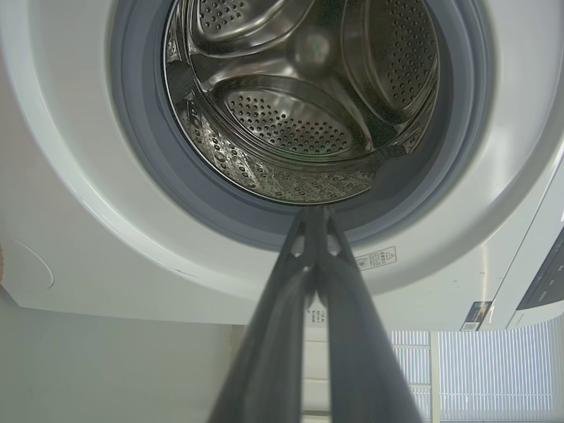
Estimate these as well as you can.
| the spot at pixel (108, 218) observed depth | 38 cm |
| the drum near (304, 93) observed depth | 64 cm |
| the spot at pixel (403, 319) observed depth | 41 cm |
| the spot at pixel (455, 196) observed depth | 31 cm |
| the spot at pixel (91, 266) observed depth | 43 cm |
| the spot at pixel (399, 87) observed depth | 57 cm |
| farther object (the spot at pixel (381, 209) | the spot at pixel (176, 261)) | The spot at pixel (176, 261) |
